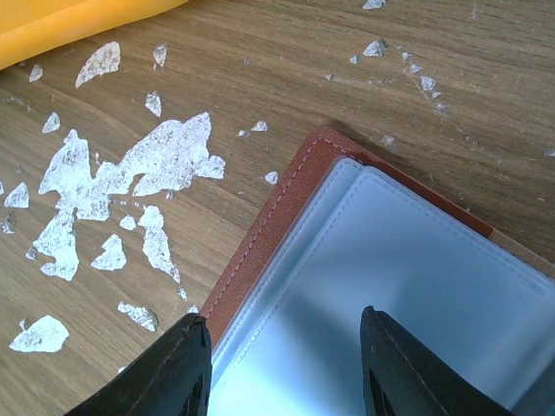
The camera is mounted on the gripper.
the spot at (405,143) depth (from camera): 0.11 m.
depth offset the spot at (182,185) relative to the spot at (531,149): 0.04 m.
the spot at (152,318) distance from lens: 0.15 m.
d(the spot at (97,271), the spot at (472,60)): 0.15 m.
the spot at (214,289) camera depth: 0.13 m.
